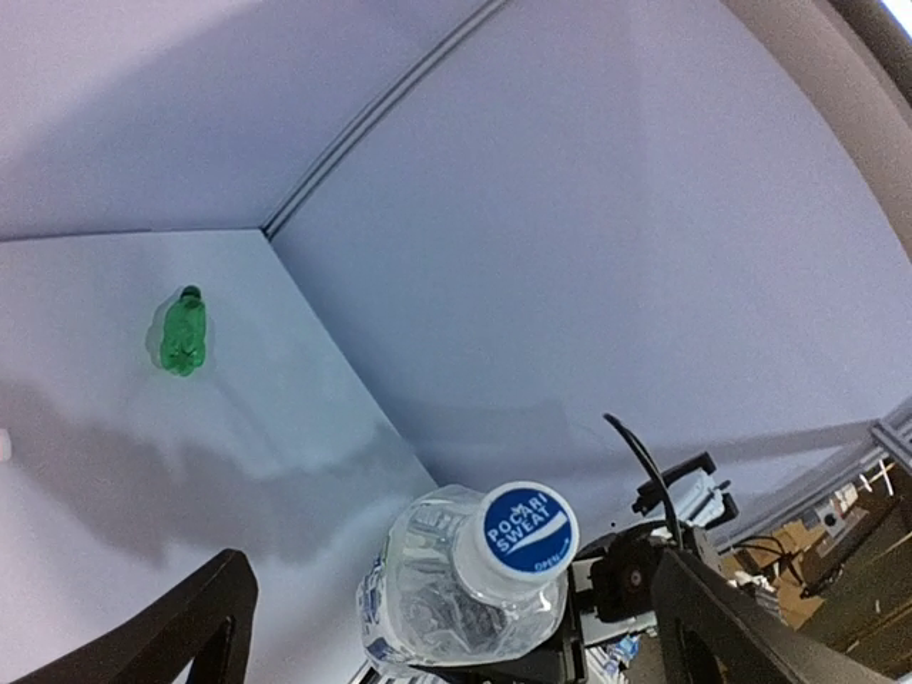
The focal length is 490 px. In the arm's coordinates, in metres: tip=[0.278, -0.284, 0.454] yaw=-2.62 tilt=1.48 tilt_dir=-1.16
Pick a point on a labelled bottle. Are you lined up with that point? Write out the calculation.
Labelled bottle: pixel (463, 587)
Going straight down, the gripper lands at: (59, 674)
Offset right in the image ≈ 0.030 m
Offset up in the image ≈ 0.018 m
Image right, in the arm's axes = (cos(yaw), sin(yaw)) = (cos(-2.62), sin(-2.62)) = (-0.867, -0.498)
Image up, in the arm's axes = (-sin(yaw), cos(yaw)) = (0.498, -0.867)
Move = offset right * image right + offset up * image up = 0.030 * (-0.867, -0.498) + 0.018 * (0.498, -0.867) = (-0.017, -0.031) m
Target = tip + move = (0.278, -0.284) + (-0.017, -0.031) = (0.261, -0.315) m
Length of the move = sqrt((-0.017)^2 + (-0.031)^2) = 0.035 m
Lined up (within 0.02 m)? 0.035 >= 0.02, so no
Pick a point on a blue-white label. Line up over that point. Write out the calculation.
Blue-white label: pixel (527, 526)
Going straight down, the gripper lands at: (59, 674)
Offset right in the image ≈ 0.022 m
Offset up in the image ≈ 0.024 m
Image right, in the arm's axes = (cos(yaw), sin(yaw)) = (cos(-2.62), sin(-2.62)) = (-0.867, -0.498)
Image up, in the arm's axes = (-sin(yaw), cos(yaw)) = (0.498, -0.867)
Move = offset right * image right + offset up * image up = 0.022 * (-0.867, -0.498) + 0.024 * (0.498, -0.867) = (-0.007, -0.032) m
Target = tip + move = (0.278, -0.284) + (-0.007, -0.032) = (0.271, -0.316) m
Length of the move = sqrt((-0.007)^2 + (-0.032)^2) = 0.033 m
Lined up before moving (within 0.02 m)? 0.033 >= 0.02, so no
